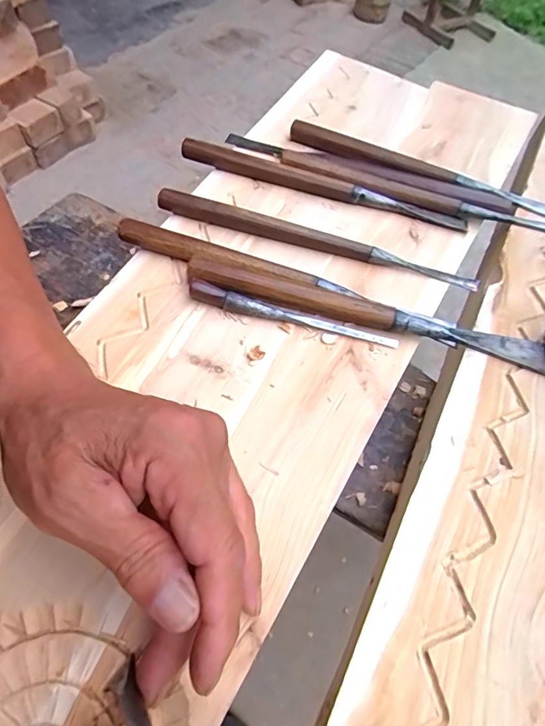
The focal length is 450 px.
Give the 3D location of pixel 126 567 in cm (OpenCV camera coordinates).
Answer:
(-5.4, 7.5, 16.5)

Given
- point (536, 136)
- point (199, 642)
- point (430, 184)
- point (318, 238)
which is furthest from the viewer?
point (536, 136)

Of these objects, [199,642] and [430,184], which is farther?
[430,184]

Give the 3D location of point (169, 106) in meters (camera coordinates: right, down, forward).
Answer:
(-0.351, -0.877, 1.535)

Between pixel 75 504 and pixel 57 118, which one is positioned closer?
pixel 75 504

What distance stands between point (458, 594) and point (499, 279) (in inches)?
9.20

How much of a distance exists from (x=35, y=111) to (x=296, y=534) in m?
1.45

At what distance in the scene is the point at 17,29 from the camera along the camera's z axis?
3.767ft

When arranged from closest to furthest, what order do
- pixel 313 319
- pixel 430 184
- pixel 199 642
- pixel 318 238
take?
pixel 199 642
pixel 313 319
pixel 318 238
pixel 430 184

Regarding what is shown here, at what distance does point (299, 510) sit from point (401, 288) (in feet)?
0.66

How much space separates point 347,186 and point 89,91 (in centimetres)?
135.7

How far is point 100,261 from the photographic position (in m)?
0.42

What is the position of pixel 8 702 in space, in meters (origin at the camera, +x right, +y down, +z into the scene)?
(-0.112, 0.144, 0.190)

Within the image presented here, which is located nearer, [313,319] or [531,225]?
[313,319]

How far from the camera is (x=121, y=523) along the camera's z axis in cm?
16.7

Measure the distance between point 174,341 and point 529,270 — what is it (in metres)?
0.28

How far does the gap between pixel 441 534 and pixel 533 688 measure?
73mm

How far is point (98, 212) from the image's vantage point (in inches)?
17.78

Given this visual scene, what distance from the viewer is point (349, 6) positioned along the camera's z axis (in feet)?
6.72

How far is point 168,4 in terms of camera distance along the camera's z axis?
1.92 meters

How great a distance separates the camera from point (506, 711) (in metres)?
0.20

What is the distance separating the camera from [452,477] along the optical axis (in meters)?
0.26

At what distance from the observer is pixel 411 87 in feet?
1.67
